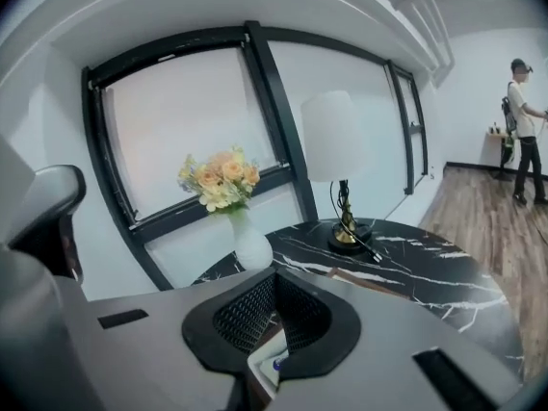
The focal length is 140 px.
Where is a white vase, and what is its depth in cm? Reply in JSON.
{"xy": [252, 249], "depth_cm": 36.8}
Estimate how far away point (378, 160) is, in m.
1.167
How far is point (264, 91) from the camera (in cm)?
64.1
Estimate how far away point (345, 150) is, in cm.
26.2
